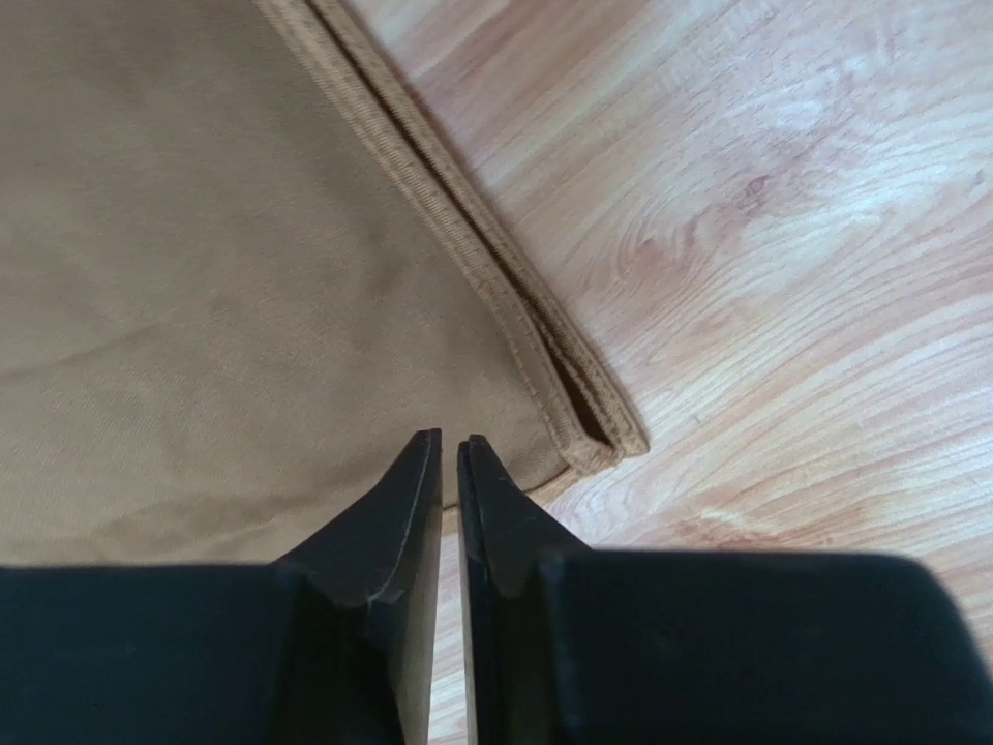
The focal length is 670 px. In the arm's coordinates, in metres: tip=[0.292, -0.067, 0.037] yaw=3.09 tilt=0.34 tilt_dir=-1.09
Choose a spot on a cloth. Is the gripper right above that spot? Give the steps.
Cloth: at (166, 280)
Spot straight below the gripper: (464, 386)
Gap right in the picture ≈ -0.076 m
Gap up in the picture ≈ 0.023 m
Picture right, in the arm's axes = (cos(yaw), sin(yaw)) = (cos(3.09), sin(3.09)) = (-0.999, 0.052)
Picture up, in the arm's axes = (-sin(yaw), cos(yaw)) = (-0.052, -0.999)
Move = gap right * picture right + gap up * picture up = -0.076 * (-0.999, 0.052) + 0.023 * (-0.052, -0.999) = (0.075, -0.027) m
Target = tip + move = (0.292, -0.067) + (0.075, -0.027) = (0.367, -0.094) m
Distance to move = sqrt(0.075^2 + (-0.027)^2) = 0.080 m
Lined up (within 0.02 m)? 0.080 >= 0.02, so no
